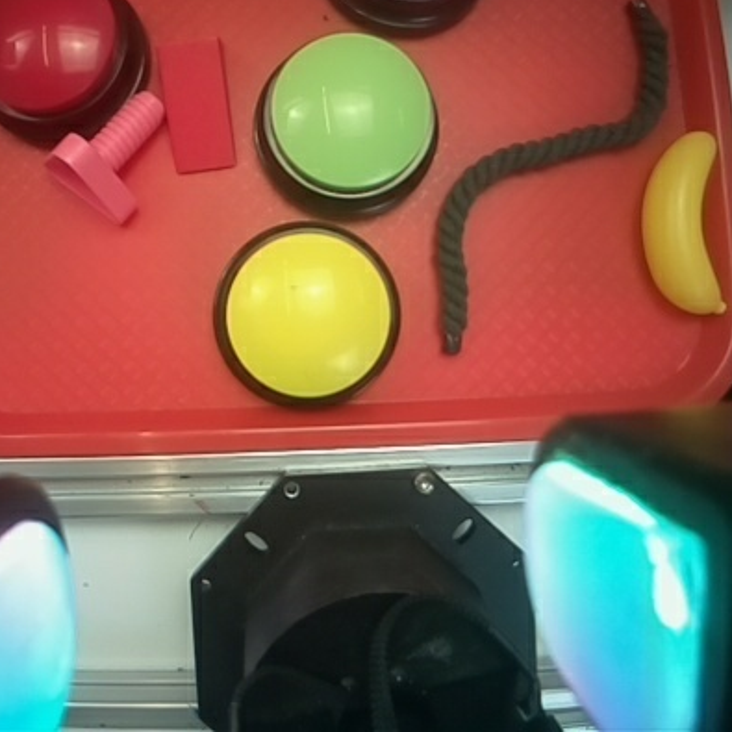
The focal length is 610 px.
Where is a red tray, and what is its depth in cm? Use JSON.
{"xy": [78, 362], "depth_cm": 29.5}
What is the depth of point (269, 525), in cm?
27.5
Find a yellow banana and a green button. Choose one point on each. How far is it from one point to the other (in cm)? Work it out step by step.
Yellow banana: pixel (684, 223), depth ≈ 27.8 cm
Green button: pixel (354, 115), depth ≈ 27.2 cm
Difference in the image plane ≈ 16.2 cm
Depth difference = 27.8 − 27.2 = 0.6 cm
Distance = √(difference in the image plane² + depth difference²) = √(16.2² + 0.6²) = 16.2 cm
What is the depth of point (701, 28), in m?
0.296
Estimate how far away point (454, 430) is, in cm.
28.6
